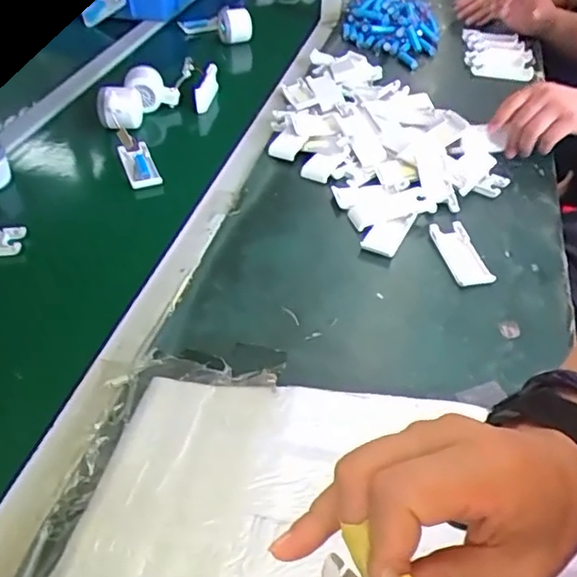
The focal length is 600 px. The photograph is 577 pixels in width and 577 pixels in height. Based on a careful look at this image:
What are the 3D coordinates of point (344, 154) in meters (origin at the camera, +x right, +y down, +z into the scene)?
(0.076, -0.181, 0.810)

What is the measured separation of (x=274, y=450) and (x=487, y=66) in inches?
34.47

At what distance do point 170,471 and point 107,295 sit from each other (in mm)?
747

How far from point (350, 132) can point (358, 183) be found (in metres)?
0.083

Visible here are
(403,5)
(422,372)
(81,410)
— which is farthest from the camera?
(403,5)

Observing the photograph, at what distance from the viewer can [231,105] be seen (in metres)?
1.074

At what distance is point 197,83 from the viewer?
3.013ft

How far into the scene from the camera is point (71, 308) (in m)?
1.151

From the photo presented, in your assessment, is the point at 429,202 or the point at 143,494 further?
the point at 429,202

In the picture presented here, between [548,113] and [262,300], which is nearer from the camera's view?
[262,300]

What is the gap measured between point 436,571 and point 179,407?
0.343m

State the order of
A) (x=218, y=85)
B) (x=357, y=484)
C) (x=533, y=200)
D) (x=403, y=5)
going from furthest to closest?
(x=403, y=5)
(x=218, y=85)
(x=533, y=200)
(x=357, y=484)

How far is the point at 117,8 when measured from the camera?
1107 mm

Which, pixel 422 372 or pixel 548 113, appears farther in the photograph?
pixel 548 113

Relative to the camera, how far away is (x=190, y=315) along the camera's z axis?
0.616 metres

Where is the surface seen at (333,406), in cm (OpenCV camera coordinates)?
(3.9, 10.2, 51.6)

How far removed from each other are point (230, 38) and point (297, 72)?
0.693 ft

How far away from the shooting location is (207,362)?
1.885ft

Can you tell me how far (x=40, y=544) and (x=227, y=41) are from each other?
952 mm

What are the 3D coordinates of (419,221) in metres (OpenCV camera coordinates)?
(0.161, -0.082, 0.735)

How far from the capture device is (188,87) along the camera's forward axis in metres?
0.935

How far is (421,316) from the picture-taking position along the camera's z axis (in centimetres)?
62.7

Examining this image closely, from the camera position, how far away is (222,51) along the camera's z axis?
113.9 centimetres
